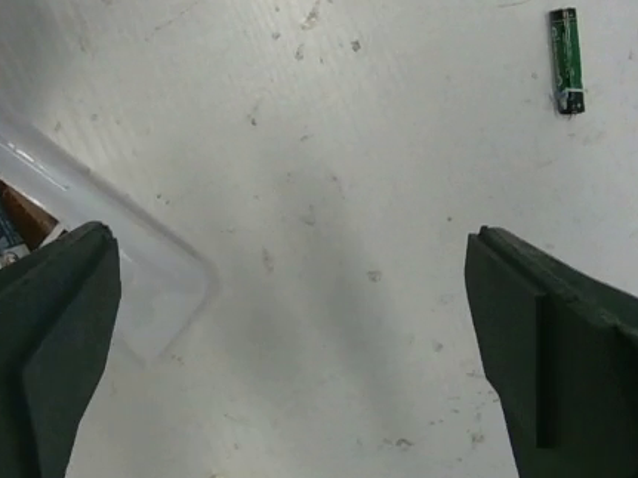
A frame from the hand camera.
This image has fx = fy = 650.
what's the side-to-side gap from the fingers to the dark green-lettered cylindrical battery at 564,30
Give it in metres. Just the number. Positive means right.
0.107

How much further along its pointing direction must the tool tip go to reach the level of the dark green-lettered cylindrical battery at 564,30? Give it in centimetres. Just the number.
12.2

